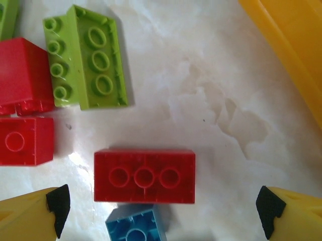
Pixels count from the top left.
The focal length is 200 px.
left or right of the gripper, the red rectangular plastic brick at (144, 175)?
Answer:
left
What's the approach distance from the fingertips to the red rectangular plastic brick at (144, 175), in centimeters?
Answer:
2.8
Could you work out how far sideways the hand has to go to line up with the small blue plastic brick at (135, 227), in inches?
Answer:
left 0.7
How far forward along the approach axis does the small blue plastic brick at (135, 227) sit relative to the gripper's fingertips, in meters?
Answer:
0.014
